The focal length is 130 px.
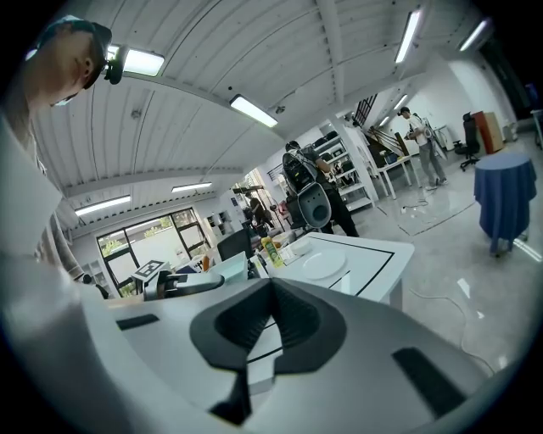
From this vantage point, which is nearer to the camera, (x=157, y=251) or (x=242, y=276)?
(x=242, y=276)

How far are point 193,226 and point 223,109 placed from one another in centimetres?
431.9

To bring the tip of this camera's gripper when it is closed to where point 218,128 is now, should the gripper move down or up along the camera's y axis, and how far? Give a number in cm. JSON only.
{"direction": "up", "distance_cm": 174.3}

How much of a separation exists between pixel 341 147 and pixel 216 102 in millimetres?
2834

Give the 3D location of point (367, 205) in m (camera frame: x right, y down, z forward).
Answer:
(2.360, -0.269, 2.697)

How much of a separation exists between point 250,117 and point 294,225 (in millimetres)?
2426

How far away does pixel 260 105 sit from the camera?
6.386 feet

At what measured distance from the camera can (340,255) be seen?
378 millimetres

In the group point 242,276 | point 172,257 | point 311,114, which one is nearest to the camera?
point 242,276

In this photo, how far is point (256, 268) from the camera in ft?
1.47

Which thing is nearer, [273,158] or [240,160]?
[240,160]

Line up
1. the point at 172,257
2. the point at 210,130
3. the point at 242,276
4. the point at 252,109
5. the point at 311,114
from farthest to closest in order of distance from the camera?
the point at 172,257
the point at 311,114
the point at 210,130
the point at 252,109
the point at 242,276

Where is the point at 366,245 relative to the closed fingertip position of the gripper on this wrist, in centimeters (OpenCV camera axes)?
(31.8, 4.1, 24.8)

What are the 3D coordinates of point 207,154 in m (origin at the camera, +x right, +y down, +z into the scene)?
(-1.527, -1.488, 2.722)

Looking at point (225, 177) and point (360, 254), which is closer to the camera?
point (360, 254)

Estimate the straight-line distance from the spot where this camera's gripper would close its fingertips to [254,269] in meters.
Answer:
0.39

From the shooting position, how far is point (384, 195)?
2.59m

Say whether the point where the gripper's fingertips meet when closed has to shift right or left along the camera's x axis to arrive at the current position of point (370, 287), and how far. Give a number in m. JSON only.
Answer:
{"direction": "right", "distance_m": 0.222}

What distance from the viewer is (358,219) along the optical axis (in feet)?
7.80

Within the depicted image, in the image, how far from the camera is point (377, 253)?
294 millimetres

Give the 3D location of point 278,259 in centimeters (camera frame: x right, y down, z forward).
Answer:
(3.4, 19.3, 55.3)

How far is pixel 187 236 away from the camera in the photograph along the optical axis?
14.061 ft

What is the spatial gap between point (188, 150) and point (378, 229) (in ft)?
12.36

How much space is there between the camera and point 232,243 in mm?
1285

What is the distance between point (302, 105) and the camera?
2.36m

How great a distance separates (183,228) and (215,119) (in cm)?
392.3

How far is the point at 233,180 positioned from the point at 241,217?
4.723ft
